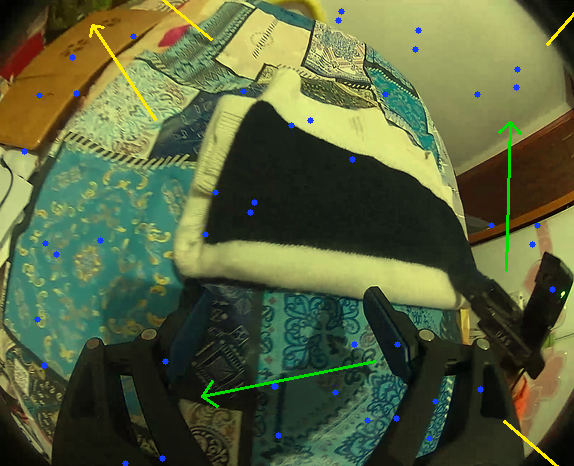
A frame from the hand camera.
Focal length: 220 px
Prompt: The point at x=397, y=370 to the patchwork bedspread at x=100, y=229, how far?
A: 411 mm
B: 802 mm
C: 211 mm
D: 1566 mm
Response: C

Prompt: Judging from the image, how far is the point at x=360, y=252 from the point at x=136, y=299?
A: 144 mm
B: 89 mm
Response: A

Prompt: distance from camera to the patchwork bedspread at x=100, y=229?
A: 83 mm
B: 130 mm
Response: B

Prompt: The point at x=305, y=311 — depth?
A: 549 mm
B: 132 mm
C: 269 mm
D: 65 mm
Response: B

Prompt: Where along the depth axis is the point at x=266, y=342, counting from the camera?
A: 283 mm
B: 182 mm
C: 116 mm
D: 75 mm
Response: C

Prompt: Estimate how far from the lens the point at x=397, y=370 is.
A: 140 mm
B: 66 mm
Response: B

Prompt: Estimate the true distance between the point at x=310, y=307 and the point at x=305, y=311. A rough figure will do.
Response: 4 mm

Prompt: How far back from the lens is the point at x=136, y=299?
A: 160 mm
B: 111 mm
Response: B

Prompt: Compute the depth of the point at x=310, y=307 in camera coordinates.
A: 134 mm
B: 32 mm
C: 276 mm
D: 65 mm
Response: A

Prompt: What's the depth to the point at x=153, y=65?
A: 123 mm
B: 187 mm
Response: B

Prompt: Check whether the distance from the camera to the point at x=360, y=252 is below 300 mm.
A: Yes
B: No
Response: A

